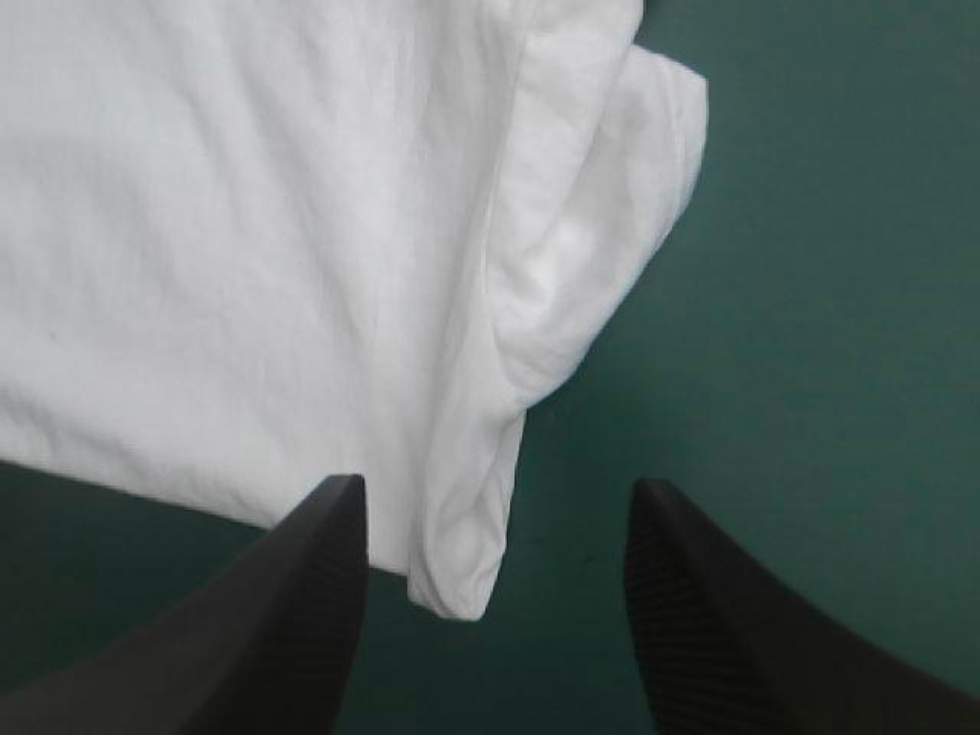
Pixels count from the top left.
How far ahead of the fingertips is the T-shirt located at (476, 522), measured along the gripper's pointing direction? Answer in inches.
4.6

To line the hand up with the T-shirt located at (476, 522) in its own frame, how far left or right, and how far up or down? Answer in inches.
left: 0.2 and down: 3.1

